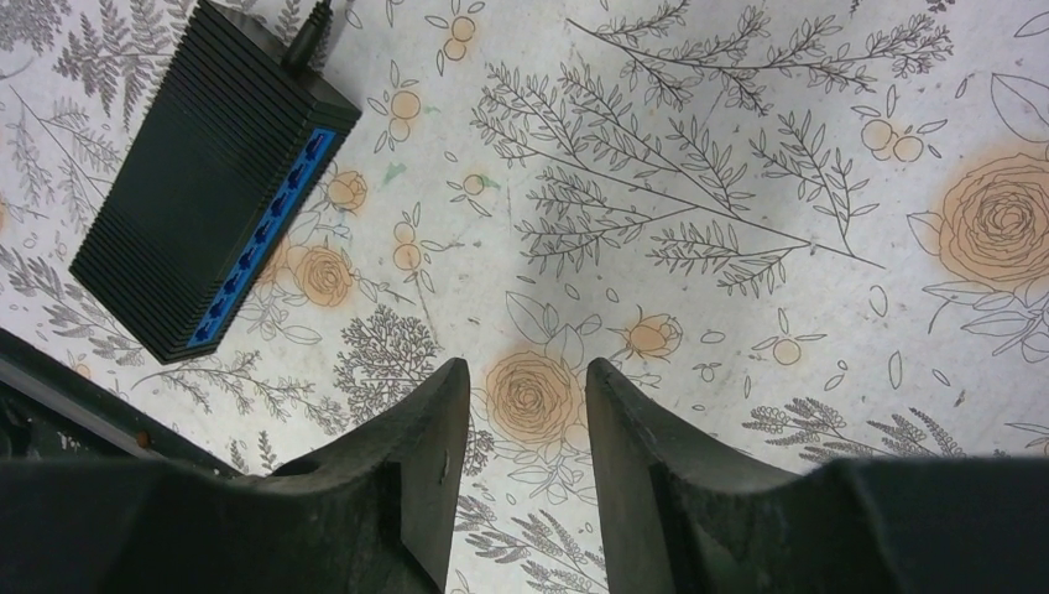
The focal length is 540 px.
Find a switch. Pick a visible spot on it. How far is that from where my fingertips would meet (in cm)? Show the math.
Where the fingertips would meet: at (526, 369), depth ~ 14.9 cm
Switch: at (212, 186), depth ~ 21.4 cm
Forward = object depth - fingertip depth = 21.4 - 14.9 = 6.5 cm
Right of the fingertips ~ -12.7 cm
Down from the fingertips ~ -6.5 cm
Total distance = sqrt(forward**2 + right**2 + down**2) = sqrt(6.5**2 + (-12.7)**2 + (-6.5)**2) = 15.7 cm
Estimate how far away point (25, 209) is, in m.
0.28
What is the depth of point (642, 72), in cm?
18.8
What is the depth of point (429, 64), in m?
0.21
